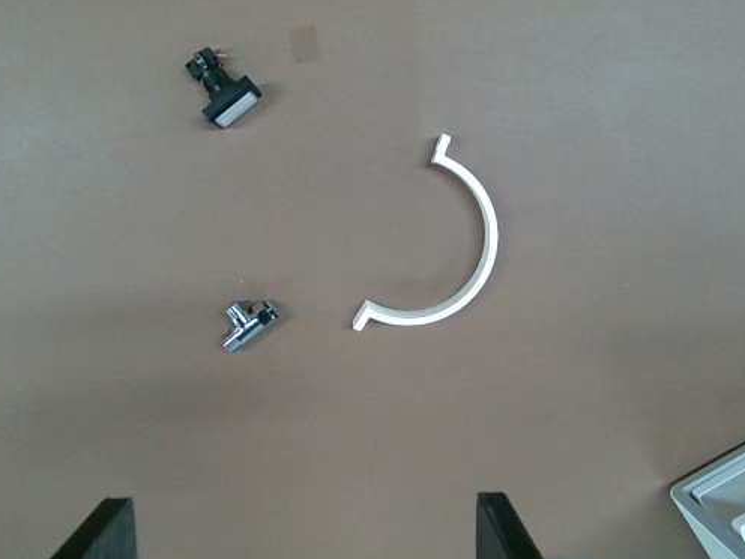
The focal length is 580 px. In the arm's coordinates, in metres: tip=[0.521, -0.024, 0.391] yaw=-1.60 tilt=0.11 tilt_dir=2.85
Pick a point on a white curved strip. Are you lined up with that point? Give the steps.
White curved strip: pixel (373, 311)
Spot straight below the gripper: (347, 272)
Offset right in the picture ≈ 0.024 m
Offset up in the picture ≈ -0.036 m
Picture right, in the arm's axes = (cos(yaw), sin(yaw)) = (cos(-1.60), sin(-1.60)) = (-0.029, -1.000)
Picture up, in the arm's axes = (-sin(yaw), cos(yaw)) = (1.000, -0.029)
Move = offset right × picture right + offset up × picture up = 0.024 × (-0.029, -1.000) + (-0.036) × (1.000, -0.029) = (-0.037, -0.023) m
Target = tip + move = (0.521, -0.024) + (-0.037, -0.023) = (0.484, -0.047) m
Length of the move = √((-0.037)² + (-0.023)²) = 0.044 m
Lined up (within 0.02 m)? 0.044 ≥ 0.02, so no
